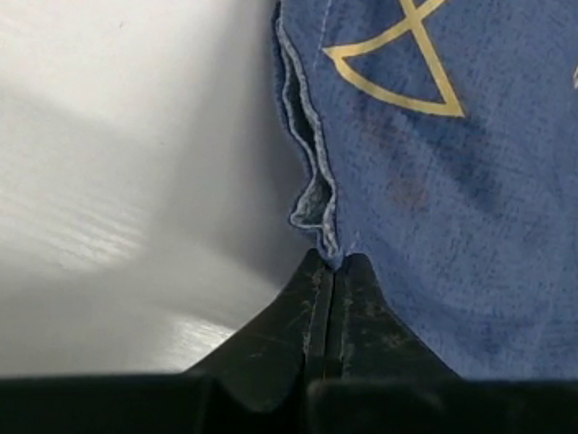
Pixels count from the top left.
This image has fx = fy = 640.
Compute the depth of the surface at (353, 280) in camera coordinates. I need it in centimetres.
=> 12.4 cm
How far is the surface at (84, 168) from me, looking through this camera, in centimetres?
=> 16.2 cm
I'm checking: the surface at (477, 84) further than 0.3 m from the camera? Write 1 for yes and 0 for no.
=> 0
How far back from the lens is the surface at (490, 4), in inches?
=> 7.5 in
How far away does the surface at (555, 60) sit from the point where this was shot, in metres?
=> 0.210 m
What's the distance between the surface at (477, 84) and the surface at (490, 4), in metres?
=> 0.025 m
